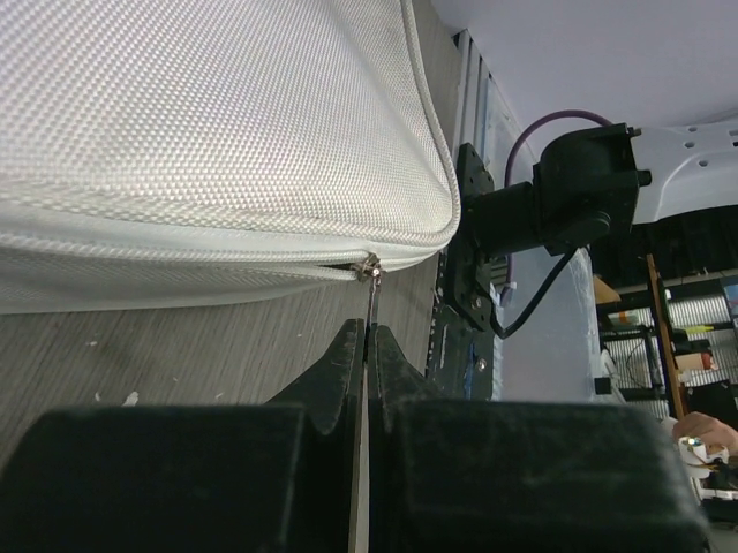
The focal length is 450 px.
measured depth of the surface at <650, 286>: 309 cm
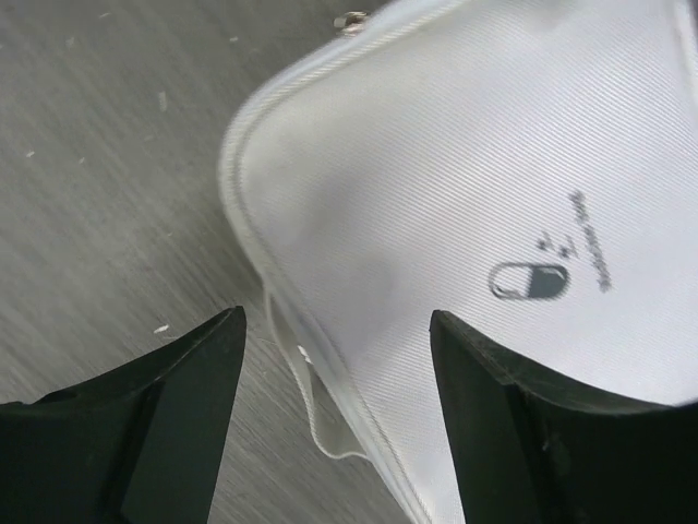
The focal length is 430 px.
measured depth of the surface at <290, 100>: 16 cm
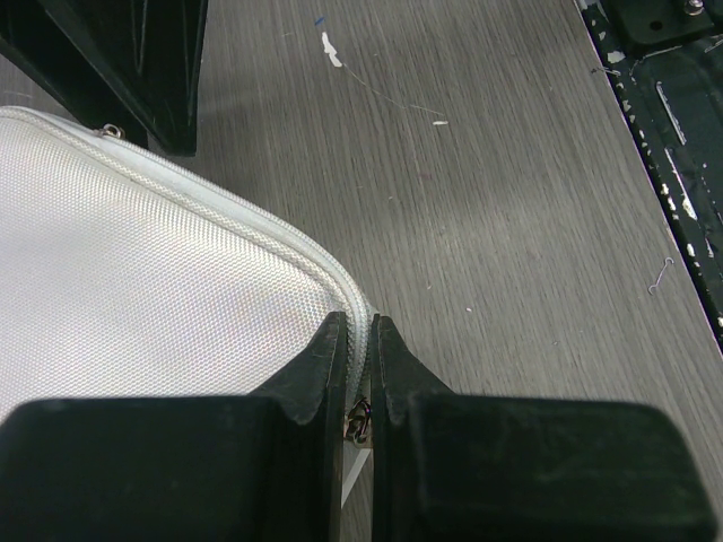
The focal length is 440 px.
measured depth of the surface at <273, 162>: 27 cm
